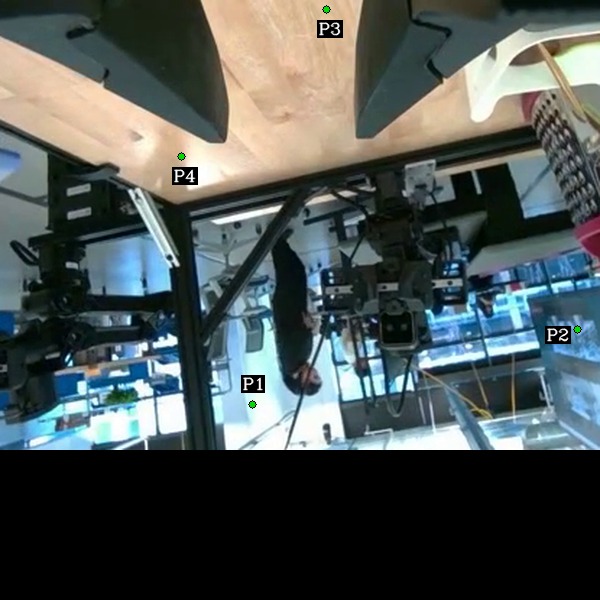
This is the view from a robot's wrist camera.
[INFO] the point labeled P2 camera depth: 1.085 m
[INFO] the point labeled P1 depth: 4.726 m
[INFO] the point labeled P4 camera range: 0.621 m
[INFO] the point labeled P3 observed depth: 0.378 m
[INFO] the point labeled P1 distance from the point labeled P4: 4.512 m
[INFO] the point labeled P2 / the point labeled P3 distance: 1.053 m
